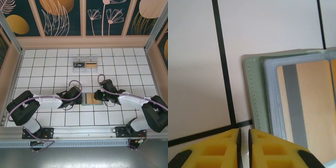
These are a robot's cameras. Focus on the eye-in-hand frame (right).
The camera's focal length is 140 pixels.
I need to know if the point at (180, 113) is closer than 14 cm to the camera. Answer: Yes
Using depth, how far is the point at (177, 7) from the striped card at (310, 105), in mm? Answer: Roughly 123 mm in a straight line.
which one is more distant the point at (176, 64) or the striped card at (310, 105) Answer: I think the striped card at (310, 105).
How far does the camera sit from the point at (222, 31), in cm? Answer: 9.6 cm.
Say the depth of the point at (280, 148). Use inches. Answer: Depth: 2.8 in.
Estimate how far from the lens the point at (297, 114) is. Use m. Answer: It's 0.113 m away.
